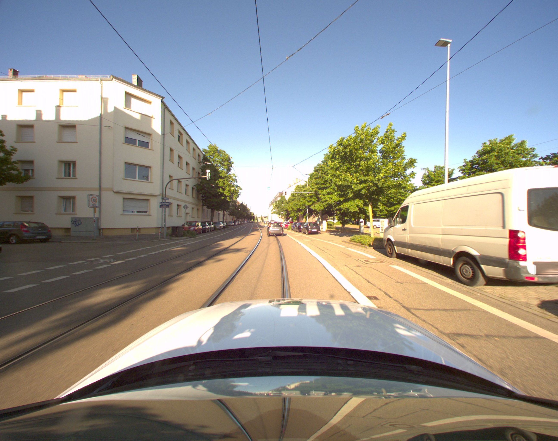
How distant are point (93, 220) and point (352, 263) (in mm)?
21738

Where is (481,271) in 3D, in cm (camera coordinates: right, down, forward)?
(447, 115, 470)

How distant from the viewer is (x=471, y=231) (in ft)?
16.0

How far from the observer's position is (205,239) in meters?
17.3

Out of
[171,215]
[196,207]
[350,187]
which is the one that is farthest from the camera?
[196,207]

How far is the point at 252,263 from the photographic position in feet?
25.0

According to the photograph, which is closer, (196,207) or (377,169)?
(377,169)

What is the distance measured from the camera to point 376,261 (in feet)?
25.0

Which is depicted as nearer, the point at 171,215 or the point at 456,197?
the point at 456,197

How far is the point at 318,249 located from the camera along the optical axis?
10.8m

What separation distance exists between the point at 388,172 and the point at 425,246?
5.60 m

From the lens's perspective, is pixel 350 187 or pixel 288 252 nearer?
pixel 288 252

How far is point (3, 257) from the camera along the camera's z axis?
8.40m

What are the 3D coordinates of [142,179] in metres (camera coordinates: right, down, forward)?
(-15.60, -4.31, 23.23)

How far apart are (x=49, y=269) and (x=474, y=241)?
38.3ft

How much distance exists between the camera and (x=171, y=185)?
24.8 meters

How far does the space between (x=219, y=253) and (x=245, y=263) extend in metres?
2.37

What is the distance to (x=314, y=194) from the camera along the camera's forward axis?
2926cm

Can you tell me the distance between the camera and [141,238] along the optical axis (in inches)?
642

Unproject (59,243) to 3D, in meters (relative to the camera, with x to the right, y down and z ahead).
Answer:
(-14.90, 1.59, 13.93)

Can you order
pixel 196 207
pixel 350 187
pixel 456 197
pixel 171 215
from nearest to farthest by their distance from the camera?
1. pixel 456 197
2. pixel 350 187
3. pixel 171 215
4. pixel 196 207

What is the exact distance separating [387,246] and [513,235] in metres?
5.05

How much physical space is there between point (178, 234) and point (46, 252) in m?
9.00
